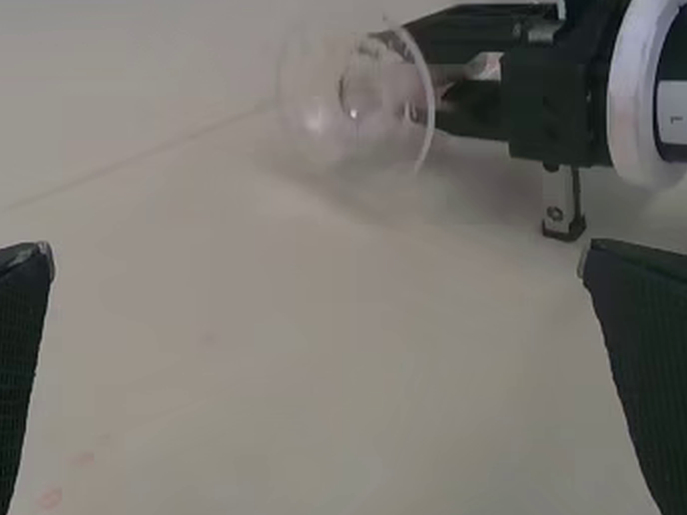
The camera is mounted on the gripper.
The spot at x=675, y=359 is less than 200 millimetres from camera, true?
Answer: Yes.
distance from camera to the spot at x=381, y=185? Roughly is fine. Don't use digits.
Answer: Three hundred six millimetres.
From this vantage point, how far off is the spot at x=23, y=293? Roughly is fine. Don't use digits.
Answer: Ninety millimetres.
Taking depth into account, what's the distance between the spot at x=381, y=185 and the spot at x=23, y=293? Roughly is fine. Don't use digits.
Answer: Two hundred twenty-four millimetres.
